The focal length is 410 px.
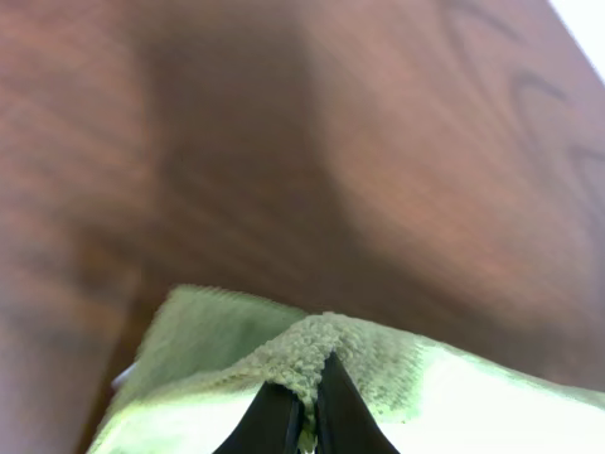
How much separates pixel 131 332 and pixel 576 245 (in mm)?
366

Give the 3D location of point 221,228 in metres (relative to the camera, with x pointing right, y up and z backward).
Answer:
(-0.033, -0.001, -0.167)

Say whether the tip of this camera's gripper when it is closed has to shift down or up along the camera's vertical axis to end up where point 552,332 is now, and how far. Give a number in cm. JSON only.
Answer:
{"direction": "down", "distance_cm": 5.1}

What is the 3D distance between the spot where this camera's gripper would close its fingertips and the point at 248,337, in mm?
79

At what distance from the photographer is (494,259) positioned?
280mm

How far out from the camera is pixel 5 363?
0.126 meters

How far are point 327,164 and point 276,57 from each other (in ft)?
0.176

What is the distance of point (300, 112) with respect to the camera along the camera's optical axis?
0.190m

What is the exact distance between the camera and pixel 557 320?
0.331 m

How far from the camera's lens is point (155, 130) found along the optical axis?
0.153m

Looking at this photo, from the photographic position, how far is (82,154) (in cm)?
13.9

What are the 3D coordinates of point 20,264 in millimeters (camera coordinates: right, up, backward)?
(-89, -12, -128)

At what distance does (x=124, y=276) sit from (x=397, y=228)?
0.464 feet

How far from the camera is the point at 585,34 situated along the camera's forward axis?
0.368 m

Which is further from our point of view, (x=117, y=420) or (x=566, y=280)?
(x=566, y=280)

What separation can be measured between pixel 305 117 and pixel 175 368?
0.398ft

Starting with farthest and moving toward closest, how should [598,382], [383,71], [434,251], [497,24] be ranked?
[598,382] → [497,24] → [434,251] → [383,71]

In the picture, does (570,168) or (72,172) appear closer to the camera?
(72,172)

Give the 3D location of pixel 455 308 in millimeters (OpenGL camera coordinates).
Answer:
(95, -51, -254)

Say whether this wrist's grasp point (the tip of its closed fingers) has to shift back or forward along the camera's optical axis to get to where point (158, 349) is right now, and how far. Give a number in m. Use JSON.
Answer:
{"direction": "forward", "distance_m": 0.056}

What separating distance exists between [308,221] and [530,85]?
0.236 m

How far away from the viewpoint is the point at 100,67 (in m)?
0.143

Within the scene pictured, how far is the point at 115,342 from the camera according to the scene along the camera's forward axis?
14.3cm

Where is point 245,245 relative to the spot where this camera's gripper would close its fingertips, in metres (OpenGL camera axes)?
(-0.024, 0.026, -0.078)

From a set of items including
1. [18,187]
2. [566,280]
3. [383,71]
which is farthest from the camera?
[566,280]

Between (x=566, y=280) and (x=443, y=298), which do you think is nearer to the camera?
(x=443, y=298)

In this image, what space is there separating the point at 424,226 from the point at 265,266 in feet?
0.350
